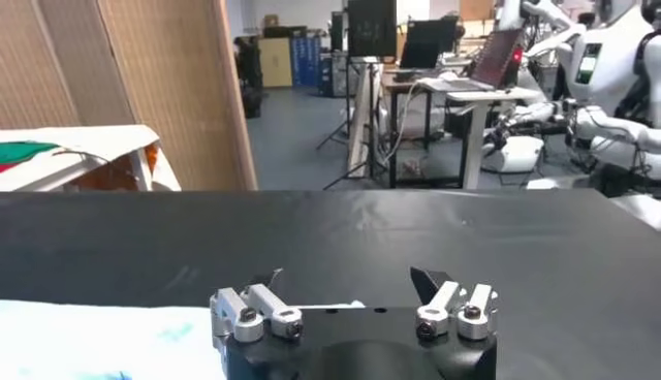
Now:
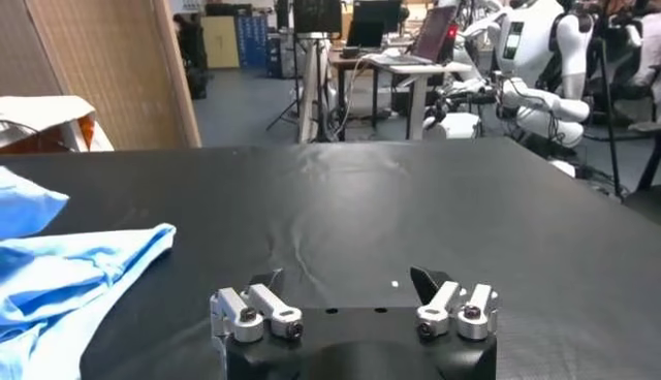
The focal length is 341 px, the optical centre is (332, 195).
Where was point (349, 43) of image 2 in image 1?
[403, 65]
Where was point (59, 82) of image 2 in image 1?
[131, 107]
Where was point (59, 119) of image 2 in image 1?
[127, 149]
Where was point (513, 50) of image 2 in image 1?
[588, 73]
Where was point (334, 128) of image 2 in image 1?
[385, 151]
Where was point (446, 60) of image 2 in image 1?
[509, 85]
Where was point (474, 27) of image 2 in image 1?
[540, 47]
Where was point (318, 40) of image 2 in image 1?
[372, 64]
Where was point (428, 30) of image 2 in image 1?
[488, 53]
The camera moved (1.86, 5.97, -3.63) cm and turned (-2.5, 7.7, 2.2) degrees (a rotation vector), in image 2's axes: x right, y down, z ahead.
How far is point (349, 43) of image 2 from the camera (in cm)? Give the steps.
Match in image 1: (403, 65)
Lens distortion: small
With the camera's turn undone = (403, 65) rotated by (2.5, -7.7, -2.2) degrees = (352, 48)
Parallax in y = 48 - 43 = 5 px, too small to triangulate
Estimated depth: about 295.6 cm
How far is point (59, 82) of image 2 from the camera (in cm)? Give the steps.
Match in image 1: (131, 107)
Lens distortion: small
With the camera's turn undone = (131, 107) rotated by (2.5, -7.7, -2.2) degrees = (56, 91)
Parallax in y = 91 - 82 = 9 px, too small to triangulate
Estimated depth: about 159.1 cm
